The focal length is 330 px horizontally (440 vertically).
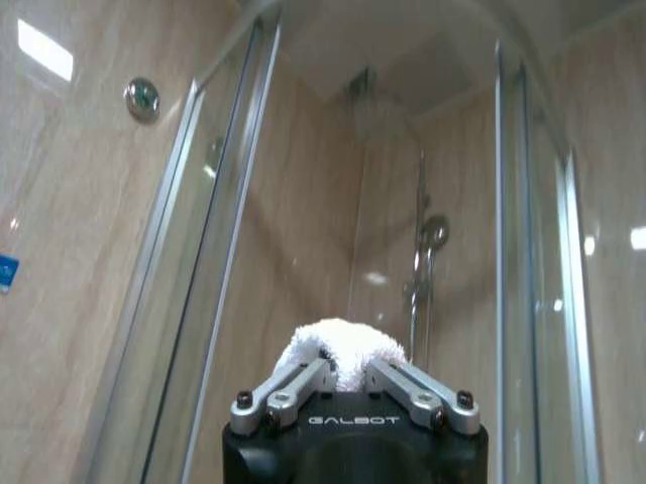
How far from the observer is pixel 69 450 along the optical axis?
2.443ft

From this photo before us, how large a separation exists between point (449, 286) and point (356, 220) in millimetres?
506

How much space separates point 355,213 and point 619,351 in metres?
0.97

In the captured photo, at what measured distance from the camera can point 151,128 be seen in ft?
3.17

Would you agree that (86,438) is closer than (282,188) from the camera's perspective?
Yes

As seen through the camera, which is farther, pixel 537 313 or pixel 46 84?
pixel 46 84

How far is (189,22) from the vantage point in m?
1.09

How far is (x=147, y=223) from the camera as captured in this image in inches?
36.61

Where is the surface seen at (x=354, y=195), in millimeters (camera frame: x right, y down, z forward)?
(123, -176, 1521)

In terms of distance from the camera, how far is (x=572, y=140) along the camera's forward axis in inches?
38.62

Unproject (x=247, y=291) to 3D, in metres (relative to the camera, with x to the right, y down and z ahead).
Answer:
(-0.272, 0.117, 1.112)

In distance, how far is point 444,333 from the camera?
44.00 inches

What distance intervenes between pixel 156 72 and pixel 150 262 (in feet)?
1.47

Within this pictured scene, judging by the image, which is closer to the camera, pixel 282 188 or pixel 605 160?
pixel 605 160

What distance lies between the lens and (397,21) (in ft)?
3.55

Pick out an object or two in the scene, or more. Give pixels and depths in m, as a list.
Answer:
- towel (342, 342): 0.185 m

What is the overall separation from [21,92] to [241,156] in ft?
1.88

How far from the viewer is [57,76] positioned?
0.83 metres
